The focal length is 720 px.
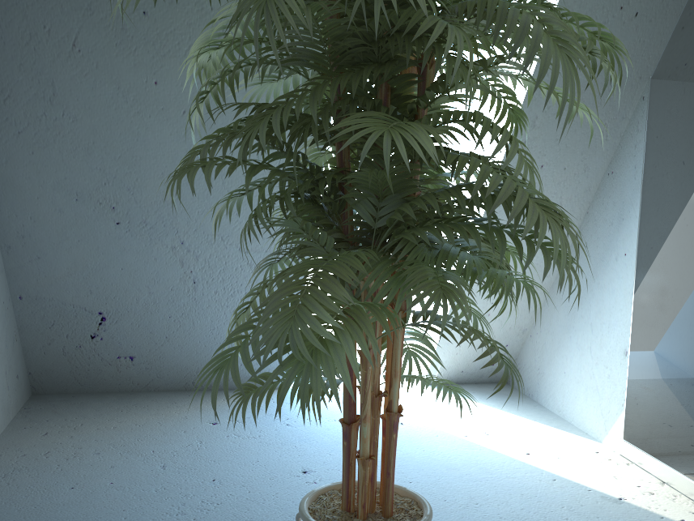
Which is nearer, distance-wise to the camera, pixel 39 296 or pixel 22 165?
pixel 22 165

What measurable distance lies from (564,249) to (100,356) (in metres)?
2.47

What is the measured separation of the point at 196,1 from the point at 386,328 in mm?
1386

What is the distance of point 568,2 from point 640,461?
1579 mm

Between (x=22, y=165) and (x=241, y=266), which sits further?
(x=241, y=266)

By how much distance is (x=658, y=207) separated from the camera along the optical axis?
2.44 m

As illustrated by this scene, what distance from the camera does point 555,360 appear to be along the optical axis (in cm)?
312

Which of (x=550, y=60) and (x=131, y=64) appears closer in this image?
(x=550, y=60)

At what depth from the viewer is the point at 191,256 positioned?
9.03 feet

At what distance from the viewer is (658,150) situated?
2440mm

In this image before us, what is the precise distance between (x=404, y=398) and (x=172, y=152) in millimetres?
1556

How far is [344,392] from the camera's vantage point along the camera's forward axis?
1.50 meters

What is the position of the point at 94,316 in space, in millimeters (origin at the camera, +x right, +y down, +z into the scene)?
(-1007, 223, 2894)

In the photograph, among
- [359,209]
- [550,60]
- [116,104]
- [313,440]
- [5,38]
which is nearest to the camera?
[550,60]

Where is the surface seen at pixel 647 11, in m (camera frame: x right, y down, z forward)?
(0.98, -0.81, 2.32)

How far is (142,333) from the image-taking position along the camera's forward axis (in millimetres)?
3000

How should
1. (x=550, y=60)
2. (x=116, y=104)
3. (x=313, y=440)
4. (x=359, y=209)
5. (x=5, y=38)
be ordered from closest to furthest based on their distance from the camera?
(x=550, y=60)
(x=359, y=209)
(x=5, y=38)
(x=116, y=104)
(x=313, y=440)

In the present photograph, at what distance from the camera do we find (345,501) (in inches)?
59.7

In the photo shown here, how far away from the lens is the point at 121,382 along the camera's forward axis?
3.19 metres

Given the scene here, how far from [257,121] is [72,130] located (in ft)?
4.20

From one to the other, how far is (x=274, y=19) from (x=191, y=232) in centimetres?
171

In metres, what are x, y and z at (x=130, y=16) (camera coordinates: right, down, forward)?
(-0.63, -0.71, 2.10)

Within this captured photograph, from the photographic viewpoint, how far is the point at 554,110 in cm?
253
